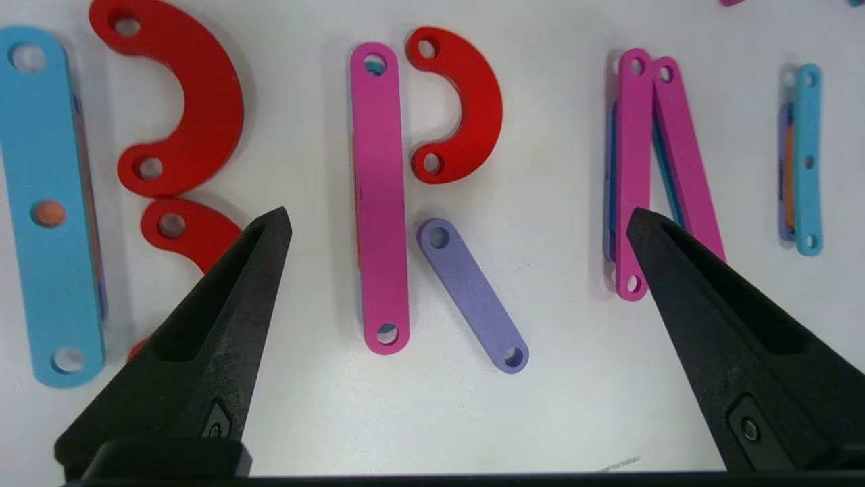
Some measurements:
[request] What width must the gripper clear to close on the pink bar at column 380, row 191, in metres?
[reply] 0.020 metres
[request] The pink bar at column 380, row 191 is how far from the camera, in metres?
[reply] 0.183 metres
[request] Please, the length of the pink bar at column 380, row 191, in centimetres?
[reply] 13.0 centimetres
